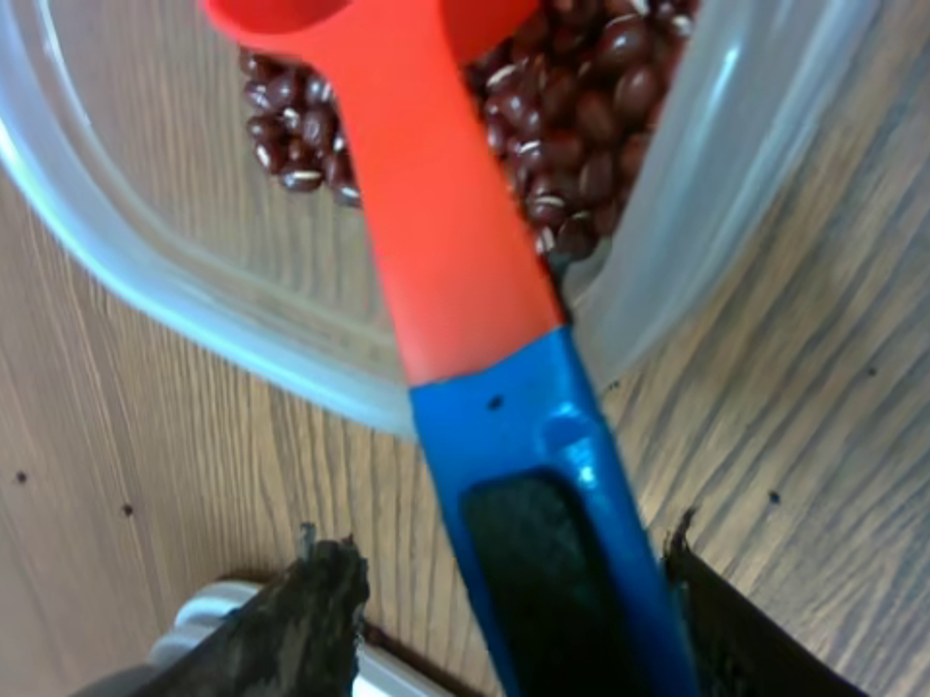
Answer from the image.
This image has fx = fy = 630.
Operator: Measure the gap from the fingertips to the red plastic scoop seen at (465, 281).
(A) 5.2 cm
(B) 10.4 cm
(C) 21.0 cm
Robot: A
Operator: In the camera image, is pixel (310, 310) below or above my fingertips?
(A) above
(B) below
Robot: A
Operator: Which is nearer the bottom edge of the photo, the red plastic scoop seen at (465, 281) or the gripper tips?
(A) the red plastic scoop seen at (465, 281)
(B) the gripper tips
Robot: B
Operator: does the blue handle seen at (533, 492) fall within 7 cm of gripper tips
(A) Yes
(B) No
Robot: A
